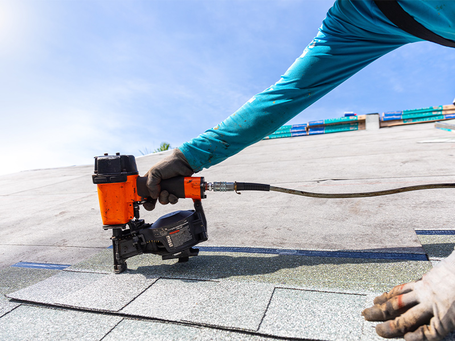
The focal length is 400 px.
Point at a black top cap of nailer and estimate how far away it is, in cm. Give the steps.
Location: (114, 168)
Edge pixels: (92, 175), (135, 163)
Size in pixels = √((135 − 92)² + (175 − 163)²) = 45 px
Actual size ≈ 9.9 cm
Distance = focal length × actual size ÷ size in pixels = 400 × 9.9 ÷ 45 = 88.0 cm
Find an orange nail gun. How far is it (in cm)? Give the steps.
Location: (127, 214)
Edge pixels: (93, 174), (198, 249)
Size in pixels = √((198 − 93)² + (249 − 174)²) = 129 px
Actual size ≈ 28.9 cm
Distance = focal length × actual size ÷ size in pixels = 400 × 28.9 ÷ 129 = 89.6 cm
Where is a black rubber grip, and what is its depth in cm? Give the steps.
Location: (165, 186)
Edge pixels: (136, 185), (184, 186)
Size in pixels = √((184 − 136)² + (186 − 185)²) = 48 px
Actual size ≈ 10.8 cm
Distance = focal length × actual size ÷ size in pixels = 400 × 10.8 ÷ 48 = 90.0 cm
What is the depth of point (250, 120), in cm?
84.2
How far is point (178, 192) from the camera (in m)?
0.901
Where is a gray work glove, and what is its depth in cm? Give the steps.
Location: (164, 173)
Edge pixels: (146, 209), (181, 152)
Size in pixels = √((181 − 146)² + (209 − 152)²) = 67 px
Actual size ≈ 14.7 cm
Distance = focal length × actual size ÷ size in pixels = 400 × 14.7 ÷ 67 = 87.8 cm
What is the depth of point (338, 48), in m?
0.817
